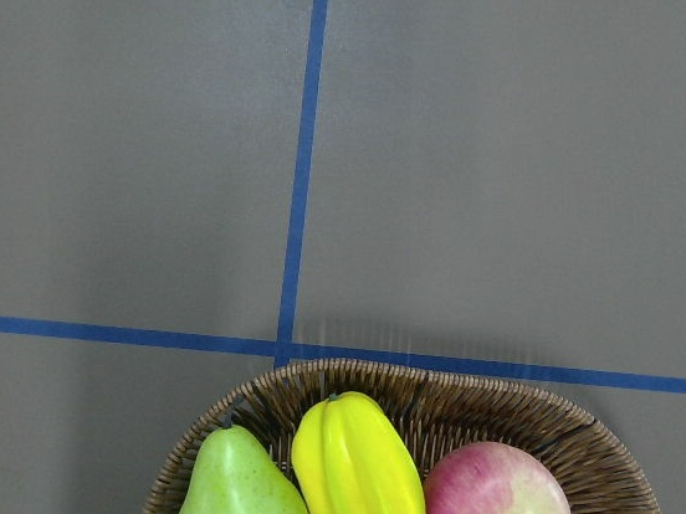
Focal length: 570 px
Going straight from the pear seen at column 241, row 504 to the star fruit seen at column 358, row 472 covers 0.065 metres.
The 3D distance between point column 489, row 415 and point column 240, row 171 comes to 0.227 metres.
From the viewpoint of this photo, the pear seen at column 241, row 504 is 0.306 metres away.
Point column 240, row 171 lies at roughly 0.387 metres from the camera.
